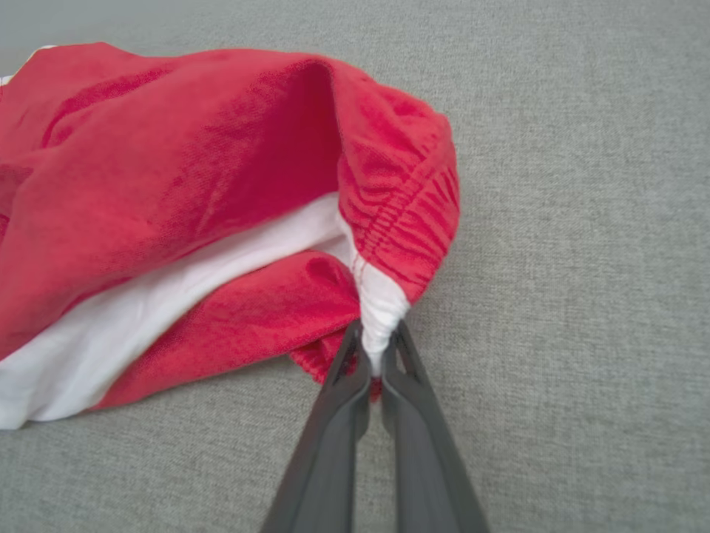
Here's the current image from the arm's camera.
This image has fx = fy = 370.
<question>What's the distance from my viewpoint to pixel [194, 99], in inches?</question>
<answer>approx. 3.7 inches</answer>
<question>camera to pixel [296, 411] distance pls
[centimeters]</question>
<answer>approx. 11.4 centimeters</answer>
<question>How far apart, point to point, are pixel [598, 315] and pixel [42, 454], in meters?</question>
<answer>approx. 0.200 meters</answer>
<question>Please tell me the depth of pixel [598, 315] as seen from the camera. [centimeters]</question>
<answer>approx. 10.8 centimeters</answer>
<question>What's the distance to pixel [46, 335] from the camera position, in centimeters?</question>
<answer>approx. 12.1 centimeters</answer>
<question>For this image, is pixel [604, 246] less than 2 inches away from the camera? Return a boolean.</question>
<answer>false</answer>
